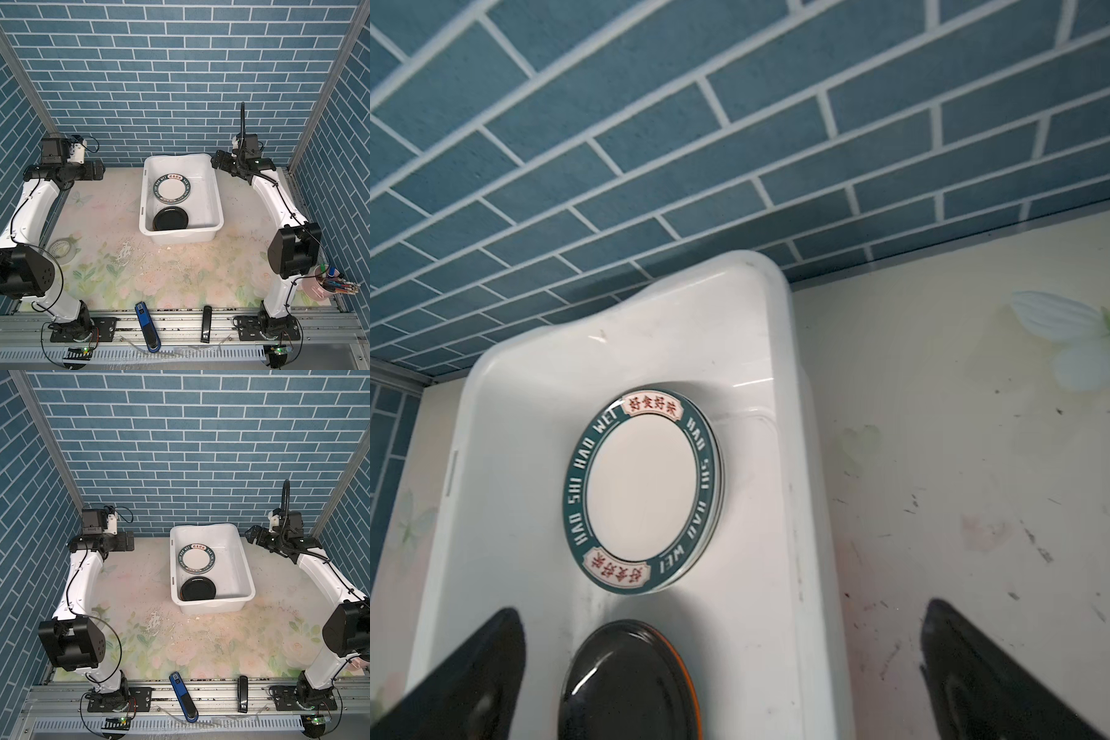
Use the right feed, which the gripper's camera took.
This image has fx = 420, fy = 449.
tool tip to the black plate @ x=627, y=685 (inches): 13.0
